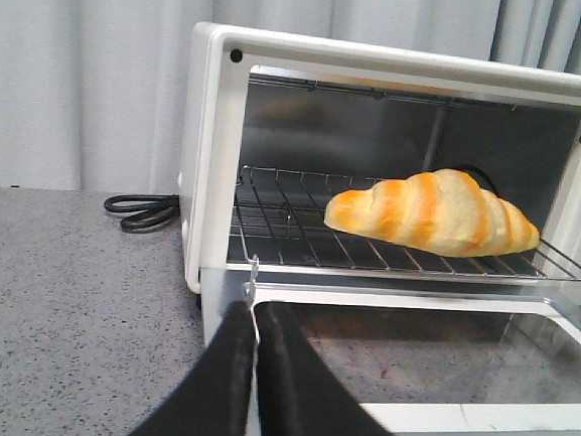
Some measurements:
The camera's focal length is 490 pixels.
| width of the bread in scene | 6.1 centimetres |
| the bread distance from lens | 33.2 centimetres |
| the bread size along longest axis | 14.3 centimetres |
